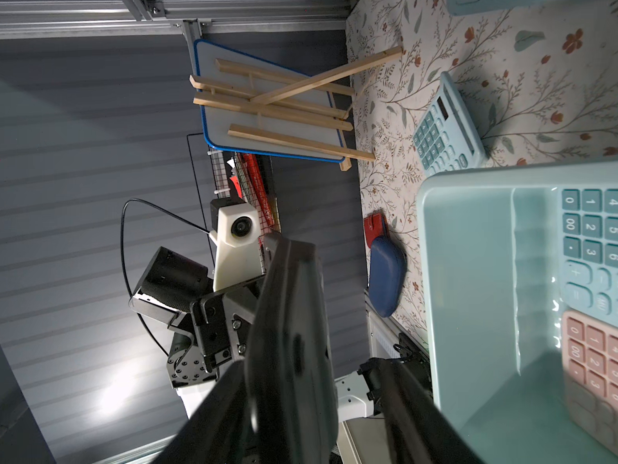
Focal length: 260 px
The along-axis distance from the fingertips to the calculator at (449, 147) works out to 314 mm.
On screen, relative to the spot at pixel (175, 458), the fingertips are higher.
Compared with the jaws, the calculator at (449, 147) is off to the right.
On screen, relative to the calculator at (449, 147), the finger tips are lower.
